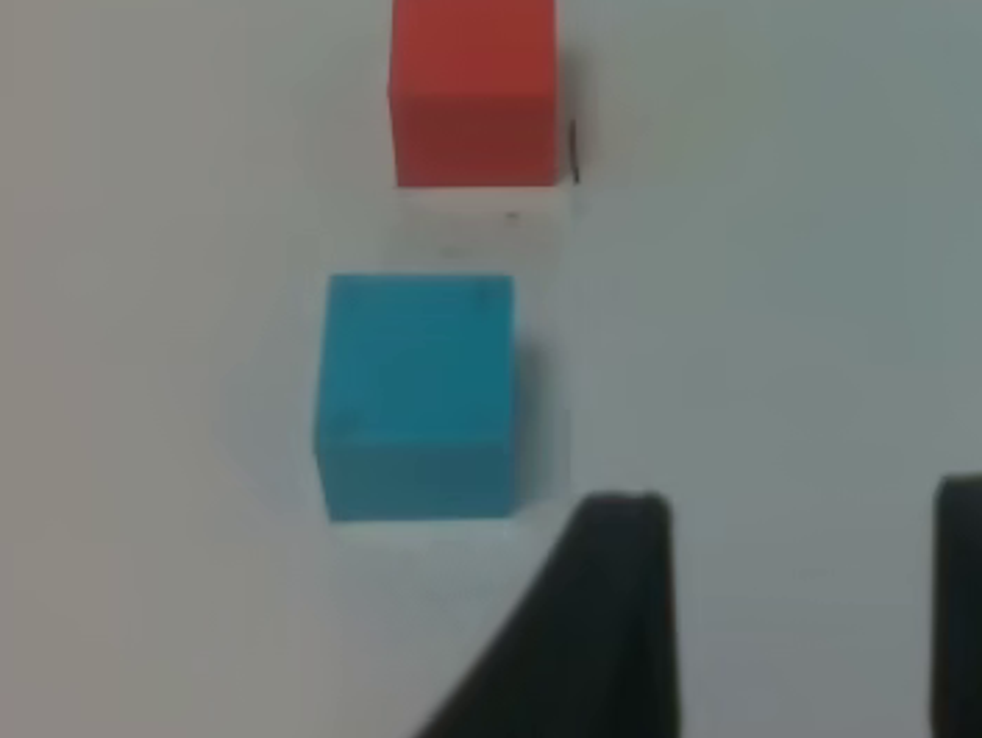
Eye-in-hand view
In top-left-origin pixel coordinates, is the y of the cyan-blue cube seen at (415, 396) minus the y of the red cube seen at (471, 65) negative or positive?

Positive.

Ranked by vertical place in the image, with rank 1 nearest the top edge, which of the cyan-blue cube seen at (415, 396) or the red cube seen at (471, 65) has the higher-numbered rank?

The cyan-blue cube.

